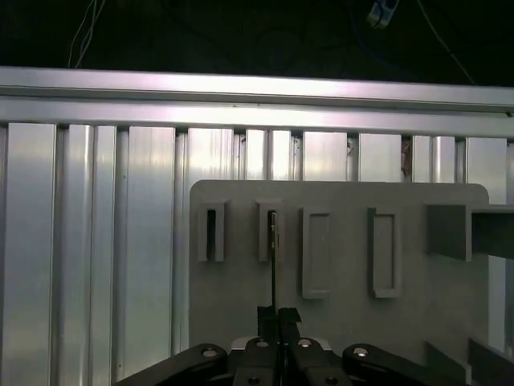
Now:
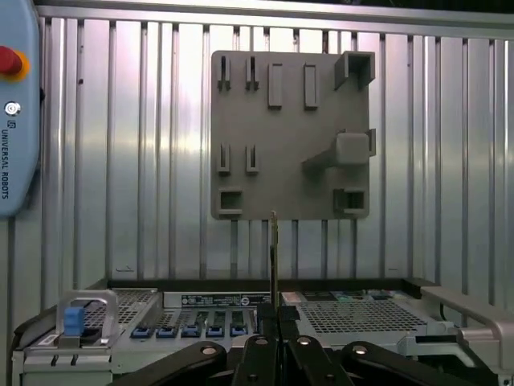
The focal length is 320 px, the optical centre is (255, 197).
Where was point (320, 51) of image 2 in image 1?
[397, 173]
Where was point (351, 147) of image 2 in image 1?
out of view
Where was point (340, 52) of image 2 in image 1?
[434, 175]
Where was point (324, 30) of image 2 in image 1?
[404, 135]
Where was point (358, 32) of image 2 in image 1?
[468, 137]
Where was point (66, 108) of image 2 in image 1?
out of view
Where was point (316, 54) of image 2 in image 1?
[392, 184]
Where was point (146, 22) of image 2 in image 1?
[67, 124]
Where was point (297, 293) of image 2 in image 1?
out of view
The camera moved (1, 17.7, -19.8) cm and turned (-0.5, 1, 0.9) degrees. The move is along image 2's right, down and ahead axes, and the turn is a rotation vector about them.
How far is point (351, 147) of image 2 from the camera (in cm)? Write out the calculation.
Same point in image 1: out of view, so can't triangulate
Estimated depth ≈ 27.6 cm
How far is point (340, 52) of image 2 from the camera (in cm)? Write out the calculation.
Same point in image 1: (434, 175)
Lens distortion: small
Corrected for the turn = (434, 175) rotated by (0.5, -1, -0.9) degrees = (426, 170)
Parallax in y = 170 − 52 = 118 px
Pixels from centre = 170 − 197 = -27 px
Depth = (focal length × move down − pixels from centre × move ahead) ÷ parallax = (320 × 17.7 − (-27) × (-19.8)) ÷ 118 = (5664 − 534.6) ÷ 118 = 5129.4 ÷ 118 = 43.5 cm
